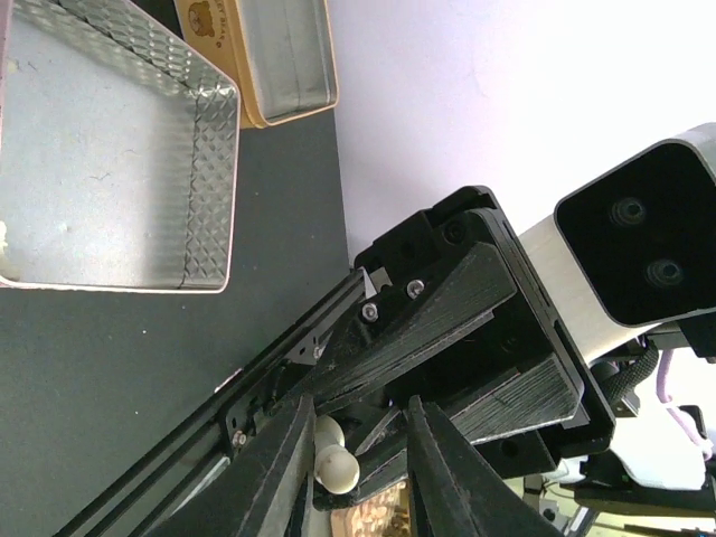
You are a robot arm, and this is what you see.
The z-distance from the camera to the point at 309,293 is 23 in.
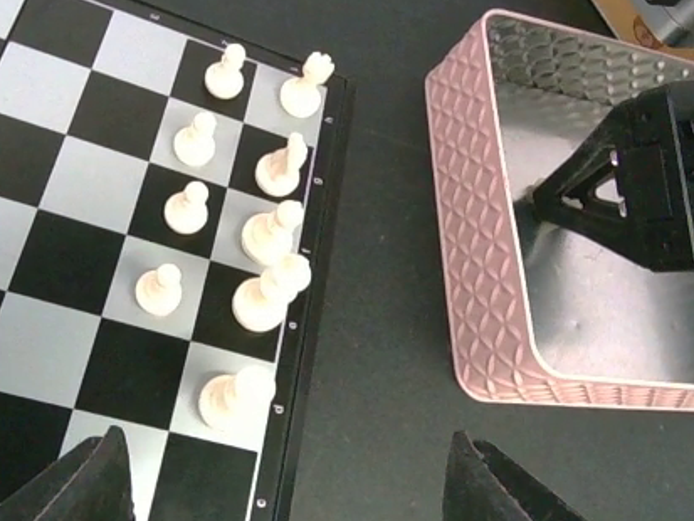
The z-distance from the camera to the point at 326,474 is 10 in.
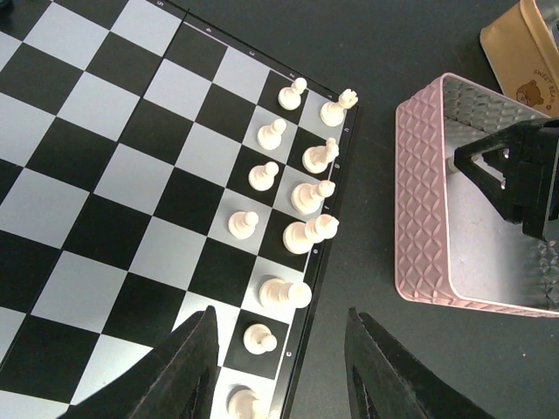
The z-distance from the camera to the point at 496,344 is 11 in.
